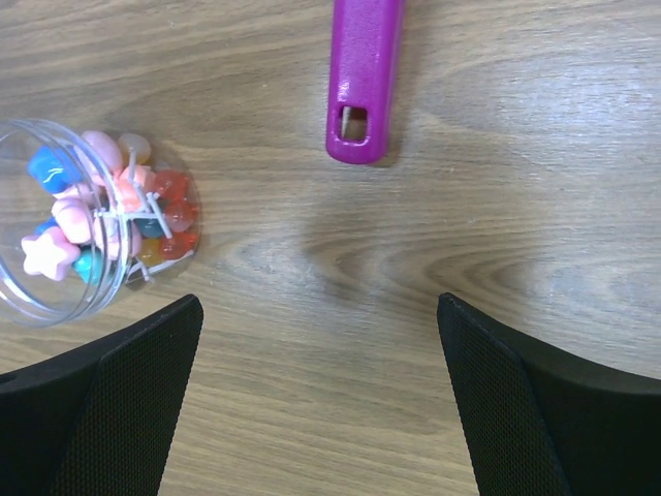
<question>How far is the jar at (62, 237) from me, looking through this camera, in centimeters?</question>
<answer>Roughly 18.5 centimeters.</answer>
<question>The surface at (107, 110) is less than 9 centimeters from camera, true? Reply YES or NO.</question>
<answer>NO</answer>
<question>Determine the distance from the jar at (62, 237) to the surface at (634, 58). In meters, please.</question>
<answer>Approximately 0.238 meters.</answer>
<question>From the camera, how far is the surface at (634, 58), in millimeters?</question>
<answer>Approximately 134 millimeters.</answer>
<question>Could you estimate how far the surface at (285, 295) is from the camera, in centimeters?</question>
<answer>I'd estimate 19.7 centimeters.</answer>
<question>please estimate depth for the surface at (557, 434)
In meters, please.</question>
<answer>Maybe 0.070 meters.</answer>
